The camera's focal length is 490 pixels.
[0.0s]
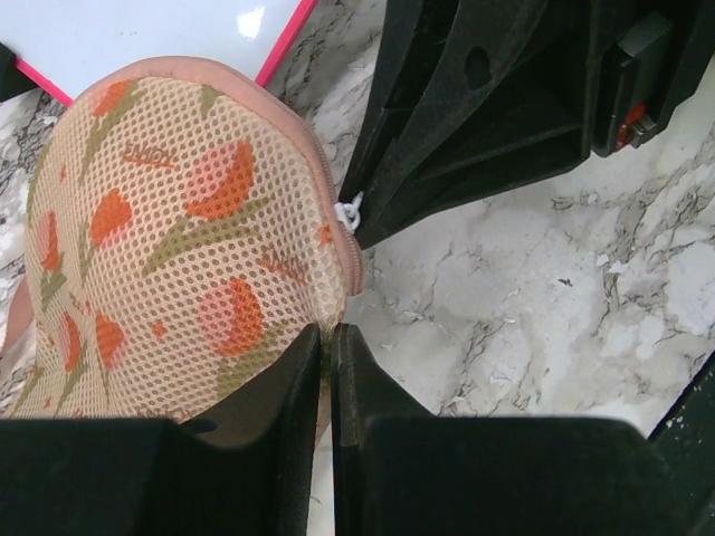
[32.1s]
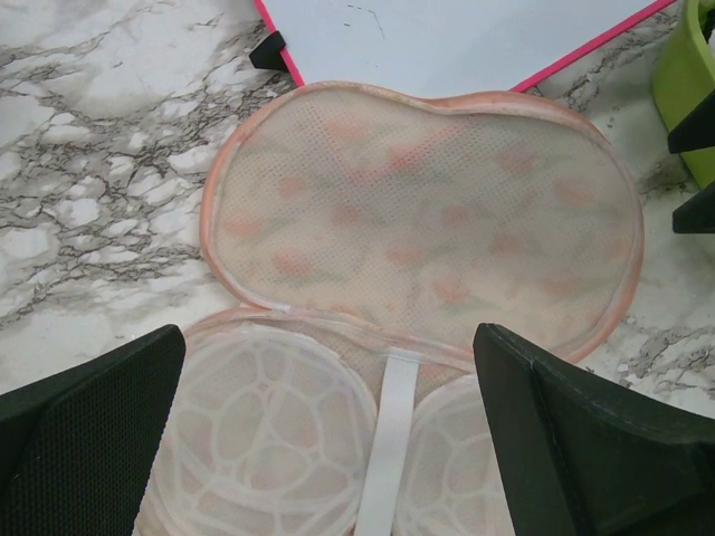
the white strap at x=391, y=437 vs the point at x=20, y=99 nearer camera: the white strap at x=391, y=437
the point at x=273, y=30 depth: 371mm
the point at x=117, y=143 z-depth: 372mm
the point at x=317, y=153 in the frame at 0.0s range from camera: 152mm
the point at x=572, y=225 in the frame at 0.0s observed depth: 291mm
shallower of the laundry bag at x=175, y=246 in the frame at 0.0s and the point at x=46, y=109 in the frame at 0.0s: the laundry bag at x=175, y=246 in the frame at 0.0s
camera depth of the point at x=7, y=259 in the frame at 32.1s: 340mm
